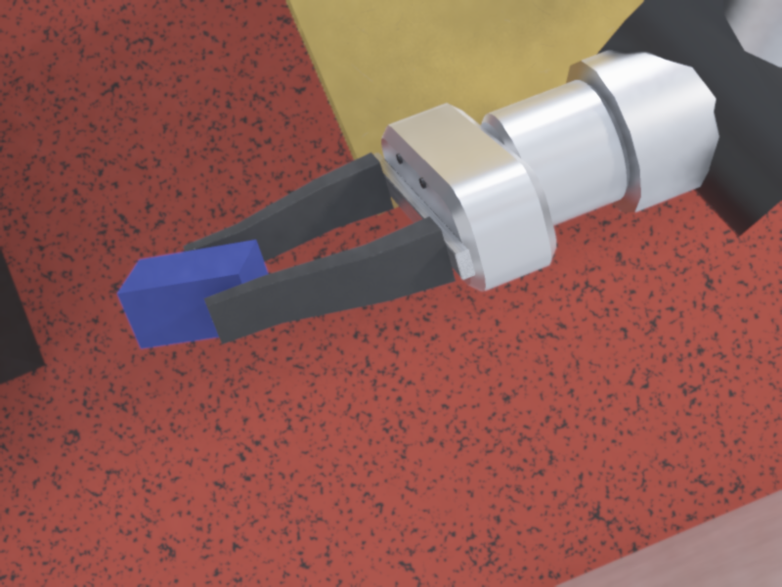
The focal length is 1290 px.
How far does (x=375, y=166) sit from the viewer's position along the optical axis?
597 mm

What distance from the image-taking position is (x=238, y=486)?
4.858 ft

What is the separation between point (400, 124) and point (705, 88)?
0.451 feet

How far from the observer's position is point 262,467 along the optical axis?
4.862ft

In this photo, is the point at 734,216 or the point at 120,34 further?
the point at 120,34

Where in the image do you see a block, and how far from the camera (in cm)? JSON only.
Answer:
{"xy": [183, 290], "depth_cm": 54.0}

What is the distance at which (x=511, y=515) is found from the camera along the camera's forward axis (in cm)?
145.9

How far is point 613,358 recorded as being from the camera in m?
1.475

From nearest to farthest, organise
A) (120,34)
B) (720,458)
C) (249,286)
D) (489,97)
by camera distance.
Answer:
(249,286)
(489,97)
(720,458)
(120,34)

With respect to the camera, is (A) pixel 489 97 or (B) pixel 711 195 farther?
(A) pixel 489 97

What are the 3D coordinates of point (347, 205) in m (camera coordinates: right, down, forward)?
(-0.020, -0.041, 0.601)

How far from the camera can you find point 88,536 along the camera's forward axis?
148.3 cm

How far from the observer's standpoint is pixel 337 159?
59.92 inches

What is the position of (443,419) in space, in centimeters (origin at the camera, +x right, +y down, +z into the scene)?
(6.0, 14.3, 147.7)

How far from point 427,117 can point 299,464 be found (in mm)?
935

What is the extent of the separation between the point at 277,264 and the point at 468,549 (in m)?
0.394

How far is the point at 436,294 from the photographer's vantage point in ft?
4.906
